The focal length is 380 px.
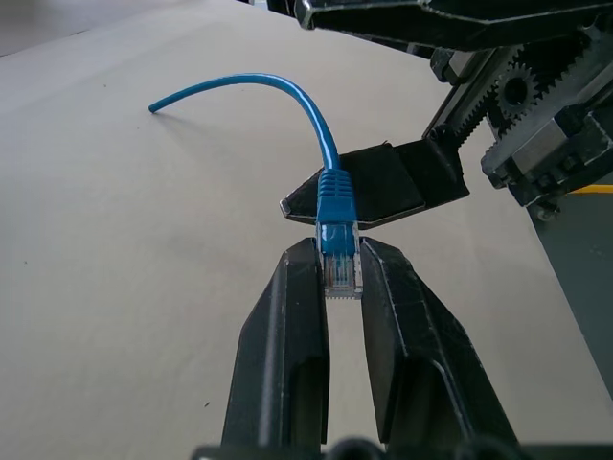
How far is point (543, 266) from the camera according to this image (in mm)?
214

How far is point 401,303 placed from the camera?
0.225 ft

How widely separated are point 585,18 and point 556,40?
0.01m

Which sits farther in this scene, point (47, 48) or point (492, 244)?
point (47, 48)

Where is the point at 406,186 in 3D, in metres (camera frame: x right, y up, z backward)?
(0.036, 0.017, -0.136)

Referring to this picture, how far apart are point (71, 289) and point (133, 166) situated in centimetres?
8.3

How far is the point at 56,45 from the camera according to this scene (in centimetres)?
28.9

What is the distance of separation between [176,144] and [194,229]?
0.245ft

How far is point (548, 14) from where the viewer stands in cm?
8.2

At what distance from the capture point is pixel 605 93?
9.1 cm

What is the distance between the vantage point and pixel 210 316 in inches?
5.60

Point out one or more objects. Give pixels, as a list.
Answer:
- blue cable (327, 145)

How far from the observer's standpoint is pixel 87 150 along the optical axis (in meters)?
0.20

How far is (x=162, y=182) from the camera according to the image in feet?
0.64

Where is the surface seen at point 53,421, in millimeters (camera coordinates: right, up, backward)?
(-72, -54, -105)

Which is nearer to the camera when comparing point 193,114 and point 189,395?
point 189,395

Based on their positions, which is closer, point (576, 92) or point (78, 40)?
point (576, 92)

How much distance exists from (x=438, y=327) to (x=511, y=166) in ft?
0.25
